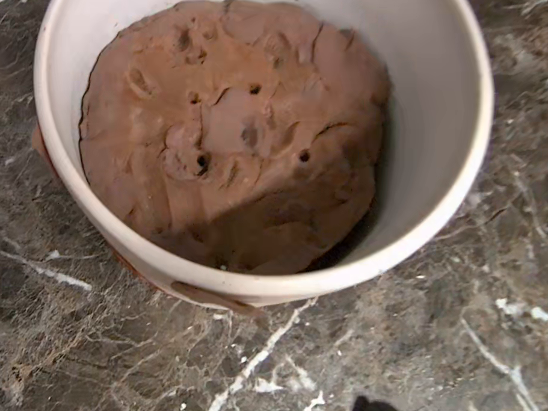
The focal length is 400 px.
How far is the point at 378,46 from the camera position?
264 millimetres

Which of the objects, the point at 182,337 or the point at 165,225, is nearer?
the point at 165,225

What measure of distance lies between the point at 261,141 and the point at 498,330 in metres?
0.23

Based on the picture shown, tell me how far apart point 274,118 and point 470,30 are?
9.6 centimetres

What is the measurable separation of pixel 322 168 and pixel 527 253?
215mm

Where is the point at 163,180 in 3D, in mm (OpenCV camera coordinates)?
(-62, -14, 222)

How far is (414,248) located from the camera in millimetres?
173

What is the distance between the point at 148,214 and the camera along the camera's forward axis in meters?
0.22

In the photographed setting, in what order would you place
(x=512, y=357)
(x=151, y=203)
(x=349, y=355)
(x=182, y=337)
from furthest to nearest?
(x=512, y=357), (x=349, y=355), (x=182, y=337), (x=151, y=203)

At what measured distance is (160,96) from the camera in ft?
0.77

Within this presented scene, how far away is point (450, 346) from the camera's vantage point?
0.35 m

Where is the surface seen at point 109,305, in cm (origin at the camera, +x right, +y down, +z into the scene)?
(-12.9, 7.5, 30.1)

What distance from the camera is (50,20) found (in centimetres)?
17.0

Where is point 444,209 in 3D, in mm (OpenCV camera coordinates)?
(60, 1, 177)

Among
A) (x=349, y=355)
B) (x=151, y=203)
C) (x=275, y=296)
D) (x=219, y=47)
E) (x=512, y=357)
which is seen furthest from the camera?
(x=512, y=357)

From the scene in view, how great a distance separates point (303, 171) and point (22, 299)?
9.25 inches

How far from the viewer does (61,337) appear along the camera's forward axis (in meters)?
0.29

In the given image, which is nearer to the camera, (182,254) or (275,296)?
(275,296)

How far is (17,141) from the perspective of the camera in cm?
31.9

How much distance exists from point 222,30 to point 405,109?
116mm

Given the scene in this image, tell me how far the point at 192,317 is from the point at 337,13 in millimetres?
222

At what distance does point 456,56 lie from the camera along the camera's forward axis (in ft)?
0.69

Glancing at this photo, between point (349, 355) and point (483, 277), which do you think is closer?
point (349, 355)
